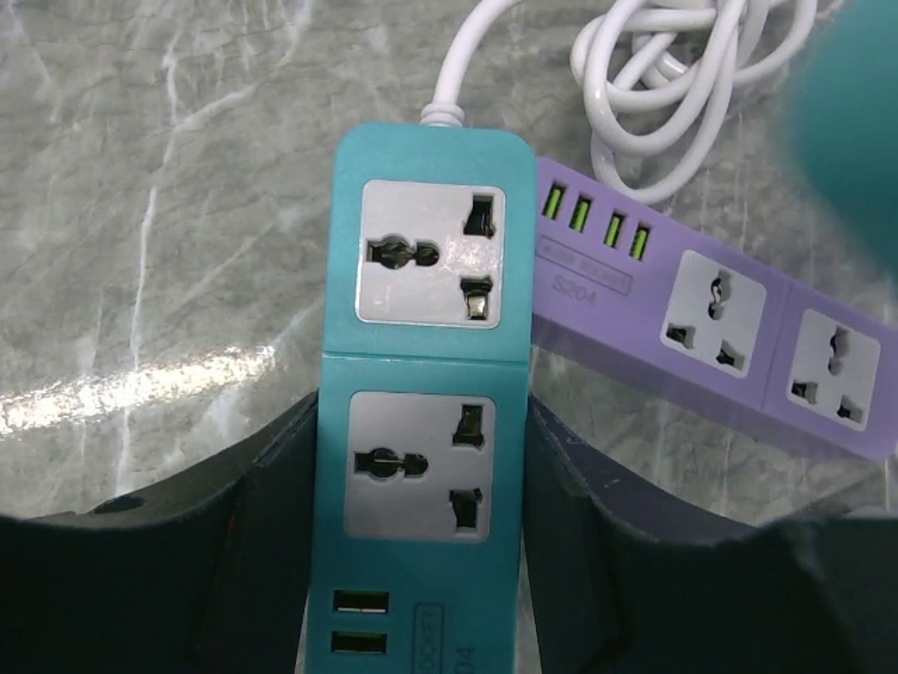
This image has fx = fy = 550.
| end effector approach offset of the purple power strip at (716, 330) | 3.4 centimetres |
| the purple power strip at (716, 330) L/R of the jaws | Right |
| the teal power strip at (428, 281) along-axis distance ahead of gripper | 1.0 centimetres |
